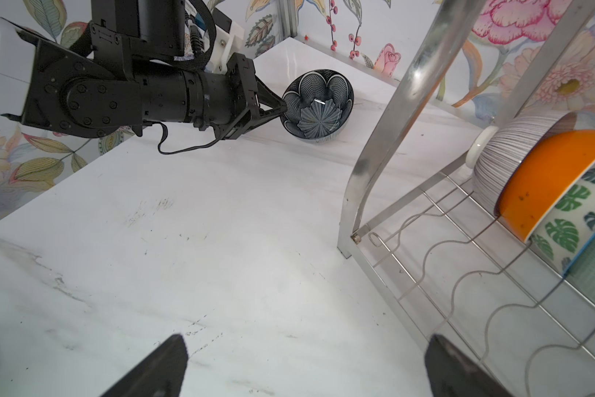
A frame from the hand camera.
Input: Tell me the distance between the camera and the white-and-orange bowl at (x=554, y=182).
1) 0.113 m
2) 0.212 m
Output: 2
Input: In the wrist image, what vertical offset does the white-and-orange bowl at (x=554, y=182) have from the end effector's pointing axis?
Output: 0.010 m up
Input: In a straight line, how far is the green leaf bowl at (x=584, y=201) from the fingertips?
1) 0.510 m
2) 0.263 m
Output: 2
Input: Which direction, left or right, aligns the end effector with the white-and-orange bowl at (x=554, y=182)?
1) left
2) right
Output: 2
